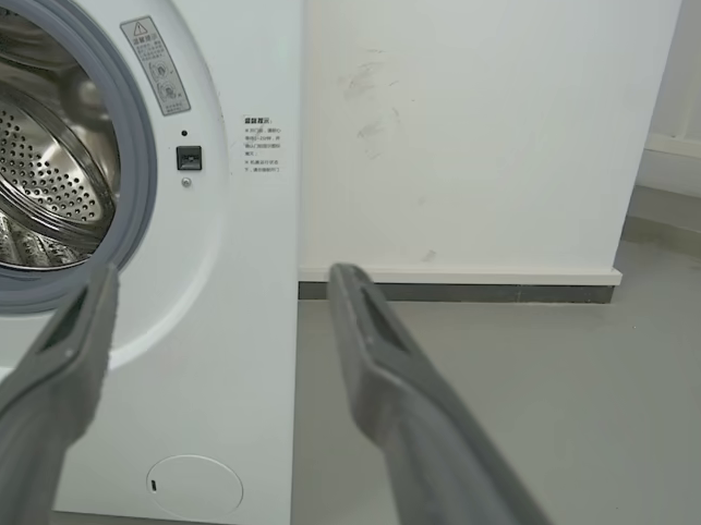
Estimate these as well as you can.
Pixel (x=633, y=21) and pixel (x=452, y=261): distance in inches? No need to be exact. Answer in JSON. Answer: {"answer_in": 20}
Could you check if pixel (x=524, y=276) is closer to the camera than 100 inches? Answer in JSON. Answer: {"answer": true}
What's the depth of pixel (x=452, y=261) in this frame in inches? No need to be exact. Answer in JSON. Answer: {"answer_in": 47}
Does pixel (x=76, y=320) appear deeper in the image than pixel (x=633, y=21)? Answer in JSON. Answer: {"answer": false}
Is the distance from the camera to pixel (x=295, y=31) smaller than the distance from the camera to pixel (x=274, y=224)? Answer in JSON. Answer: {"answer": true}
